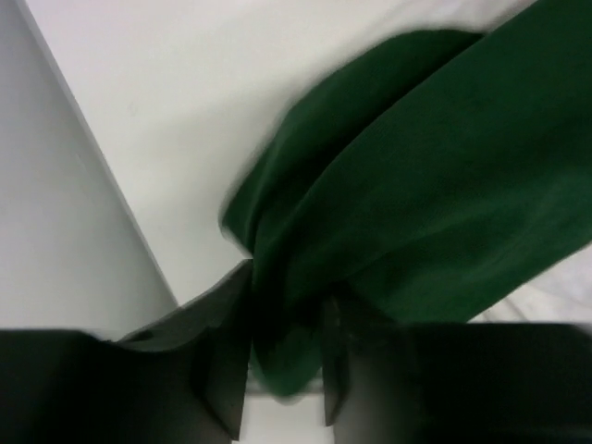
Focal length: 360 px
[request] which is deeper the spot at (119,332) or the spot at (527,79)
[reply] the spot at (119,332)
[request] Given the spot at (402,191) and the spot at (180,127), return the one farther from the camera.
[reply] the spot at (180,127)
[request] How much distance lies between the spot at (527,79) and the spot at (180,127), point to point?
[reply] 8.9 in
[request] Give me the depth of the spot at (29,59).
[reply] 13.7 in
